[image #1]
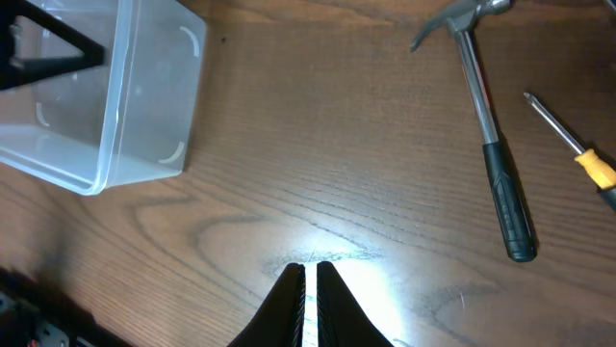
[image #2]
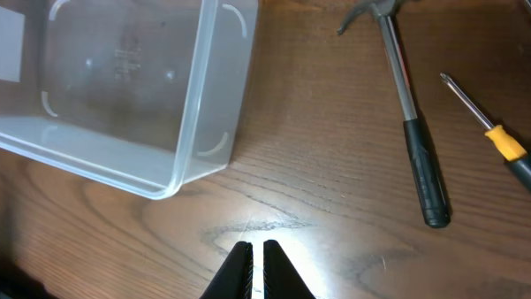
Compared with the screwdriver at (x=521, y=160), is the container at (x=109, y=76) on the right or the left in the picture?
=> left
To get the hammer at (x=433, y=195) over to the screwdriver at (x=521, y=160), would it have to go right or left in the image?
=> right
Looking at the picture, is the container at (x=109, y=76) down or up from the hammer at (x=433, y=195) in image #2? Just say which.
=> up
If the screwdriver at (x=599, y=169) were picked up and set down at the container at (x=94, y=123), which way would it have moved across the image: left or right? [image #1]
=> left
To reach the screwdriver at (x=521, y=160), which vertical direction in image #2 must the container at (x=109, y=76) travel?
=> down
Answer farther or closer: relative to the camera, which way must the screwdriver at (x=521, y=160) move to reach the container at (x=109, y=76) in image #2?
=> farther
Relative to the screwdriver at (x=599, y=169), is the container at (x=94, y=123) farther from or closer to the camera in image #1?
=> farther
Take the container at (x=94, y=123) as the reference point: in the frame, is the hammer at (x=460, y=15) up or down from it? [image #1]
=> up
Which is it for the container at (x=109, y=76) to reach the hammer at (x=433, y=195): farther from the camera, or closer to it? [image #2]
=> closer
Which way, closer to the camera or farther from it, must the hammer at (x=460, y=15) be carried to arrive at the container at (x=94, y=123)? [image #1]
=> farther
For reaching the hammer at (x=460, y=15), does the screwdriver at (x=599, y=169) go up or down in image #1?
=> up
